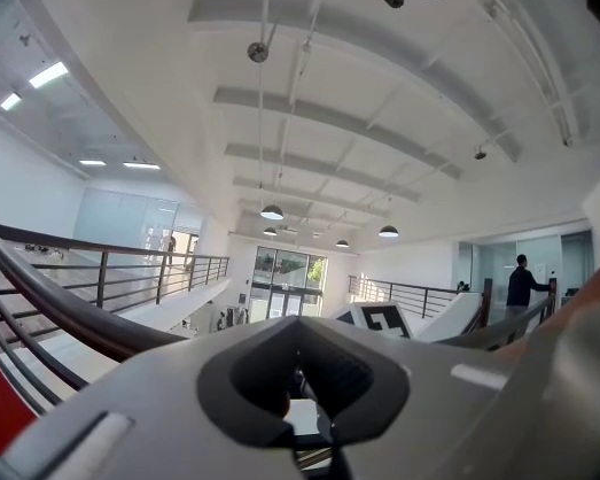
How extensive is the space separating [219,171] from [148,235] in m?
2.717

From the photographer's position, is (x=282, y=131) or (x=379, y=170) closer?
(x=282, y=131)

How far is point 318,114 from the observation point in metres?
2.446

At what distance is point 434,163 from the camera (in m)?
2.865

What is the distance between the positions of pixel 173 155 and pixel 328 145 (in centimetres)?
275.2

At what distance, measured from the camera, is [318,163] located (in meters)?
3.857

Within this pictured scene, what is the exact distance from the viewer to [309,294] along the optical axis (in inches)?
282.49

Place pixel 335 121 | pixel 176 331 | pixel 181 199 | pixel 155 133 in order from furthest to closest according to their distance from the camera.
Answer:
pixel 181 199 > pixel 176 331 > pixel 335 121 > pixel 155 133

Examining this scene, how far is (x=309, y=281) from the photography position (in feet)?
23.772

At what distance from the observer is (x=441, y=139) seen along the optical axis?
2.332 m

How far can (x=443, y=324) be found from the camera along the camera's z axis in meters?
2.149

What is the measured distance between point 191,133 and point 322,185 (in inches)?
134.49

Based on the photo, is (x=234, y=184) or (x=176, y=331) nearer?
(x=176, y=331)

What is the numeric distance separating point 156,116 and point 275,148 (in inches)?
101.38

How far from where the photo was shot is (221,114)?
2579 millimetres

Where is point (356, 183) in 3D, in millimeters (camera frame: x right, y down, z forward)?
(1374, -1386, 4024)

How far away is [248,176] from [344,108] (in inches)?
127.87

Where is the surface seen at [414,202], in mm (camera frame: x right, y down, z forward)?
(3208, -1038, 4319)

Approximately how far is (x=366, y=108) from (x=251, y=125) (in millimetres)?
2058

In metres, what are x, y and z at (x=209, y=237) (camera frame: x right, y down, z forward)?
(-2.525, -0.078, 4.518)

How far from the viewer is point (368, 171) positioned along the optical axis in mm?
3896

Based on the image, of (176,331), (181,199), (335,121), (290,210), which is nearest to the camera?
(335,121)
